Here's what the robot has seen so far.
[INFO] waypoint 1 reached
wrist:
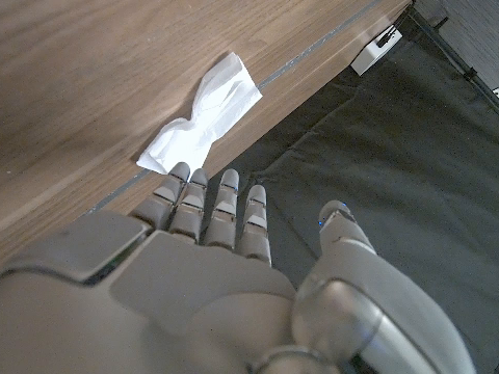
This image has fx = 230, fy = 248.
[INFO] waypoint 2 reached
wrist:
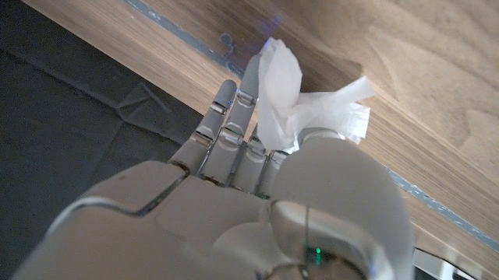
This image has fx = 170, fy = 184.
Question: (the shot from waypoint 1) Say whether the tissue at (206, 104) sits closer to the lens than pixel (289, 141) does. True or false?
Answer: true

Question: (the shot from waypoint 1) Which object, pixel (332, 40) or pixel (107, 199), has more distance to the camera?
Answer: pixel (332, 40)

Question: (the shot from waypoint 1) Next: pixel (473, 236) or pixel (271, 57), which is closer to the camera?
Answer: pixel (271, 57)

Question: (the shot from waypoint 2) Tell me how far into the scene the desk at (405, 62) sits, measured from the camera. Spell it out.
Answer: eighty-seven millimetres

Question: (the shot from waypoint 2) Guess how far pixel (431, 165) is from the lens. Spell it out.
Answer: one hundred fifty-three millimetres

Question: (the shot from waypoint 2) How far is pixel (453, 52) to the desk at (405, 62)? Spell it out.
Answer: sixteen millimetres

